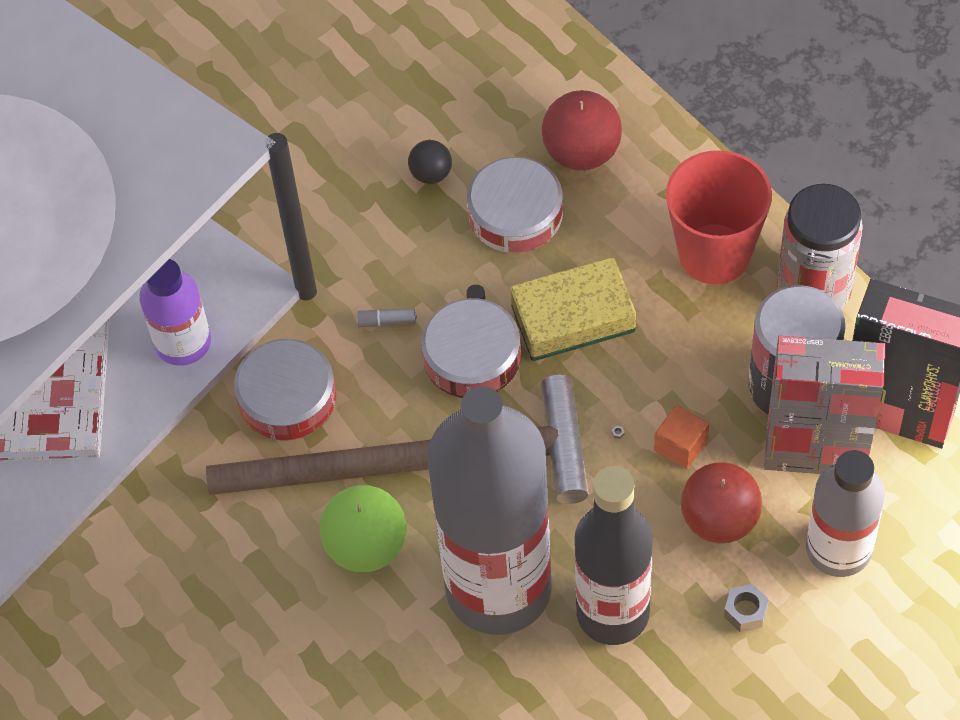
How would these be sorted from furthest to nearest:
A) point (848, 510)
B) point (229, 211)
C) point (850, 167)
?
point (850, 167) > point (229, 211) > point (848, 510)

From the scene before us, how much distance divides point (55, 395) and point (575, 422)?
1.461 ft

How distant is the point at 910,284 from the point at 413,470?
3.464 feet

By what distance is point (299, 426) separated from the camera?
206.6 centimetres

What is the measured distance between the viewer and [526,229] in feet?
7.03

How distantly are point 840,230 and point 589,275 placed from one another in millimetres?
228

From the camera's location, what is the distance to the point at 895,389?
6.566 feet

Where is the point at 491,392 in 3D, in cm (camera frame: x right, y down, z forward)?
(0.8, 2.3, 174.7)

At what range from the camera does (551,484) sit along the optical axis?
2056 millimetres

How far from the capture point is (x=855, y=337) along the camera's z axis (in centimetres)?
195.7

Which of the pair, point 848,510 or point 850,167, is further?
point 850,167

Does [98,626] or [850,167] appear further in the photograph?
[850,167]

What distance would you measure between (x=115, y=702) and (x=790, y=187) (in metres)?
1.32

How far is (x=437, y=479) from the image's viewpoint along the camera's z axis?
1.80 metres

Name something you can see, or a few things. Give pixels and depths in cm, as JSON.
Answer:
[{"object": "bottle", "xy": [491, 514], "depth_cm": 179.7}, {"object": "can", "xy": [515, 204], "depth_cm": 215.5}]

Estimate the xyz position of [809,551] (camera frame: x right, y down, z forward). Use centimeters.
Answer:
(27.0, 15.7, 200.3)

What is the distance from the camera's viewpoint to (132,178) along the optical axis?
6.395 feet

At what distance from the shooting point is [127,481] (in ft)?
6.81
